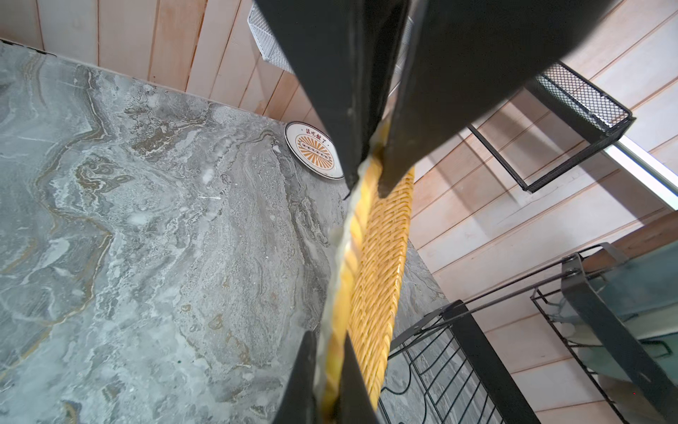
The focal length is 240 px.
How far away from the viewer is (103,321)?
20.3 cm

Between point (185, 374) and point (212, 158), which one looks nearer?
point (185, 374)

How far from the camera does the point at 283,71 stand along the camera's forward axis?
57.1 cm

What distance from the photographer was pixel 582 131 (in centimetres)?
36.1

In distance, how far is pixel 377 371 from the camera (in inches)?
5.30

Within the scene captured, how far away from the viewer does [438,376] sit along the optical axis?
0.39 metres

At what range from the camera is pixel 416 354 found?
0.39 meters

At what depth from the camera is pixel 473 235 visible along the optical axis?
53.8 centimetres

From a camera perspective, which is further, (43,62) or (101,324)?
(43,62)

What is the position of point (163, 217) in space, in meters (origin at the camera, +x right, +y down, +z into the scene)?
(-0.188, 0.010, 0.282)

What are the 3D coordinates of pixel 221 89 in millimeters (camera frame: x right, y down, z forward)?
(-230, -252, 540)

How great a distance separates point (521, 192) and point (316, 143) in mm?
457

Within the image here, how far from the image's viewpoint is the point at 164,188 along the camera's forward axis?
30.3 cm

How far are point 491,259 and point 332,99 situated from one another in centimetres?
60.3

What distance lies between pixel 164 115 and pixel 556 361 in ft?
2.63

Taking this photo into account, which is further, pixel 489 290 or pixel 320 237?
pixel 489 290

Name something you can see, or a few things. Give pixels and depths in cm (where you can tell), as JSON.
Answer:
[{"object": "orange sunburst", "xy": [315, 152], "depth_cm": 57.2}, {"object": "yellow plate", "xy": [378, 264]}]

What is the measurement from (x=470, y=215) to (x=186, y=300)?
570 millimetres
